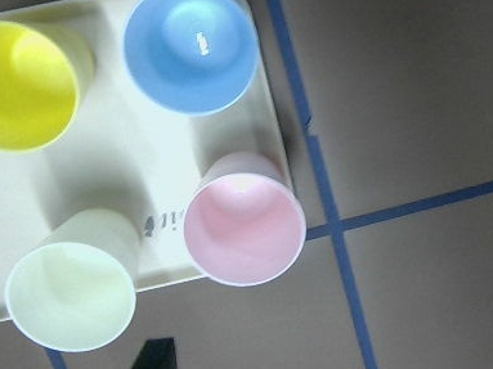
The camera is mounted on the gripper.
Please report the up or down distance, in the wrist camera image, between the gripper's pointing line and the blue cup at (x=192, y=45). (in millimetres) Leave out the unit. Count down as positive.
-89

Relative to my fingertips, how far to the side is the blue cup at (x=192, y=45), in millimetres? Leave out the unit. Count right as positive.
-89

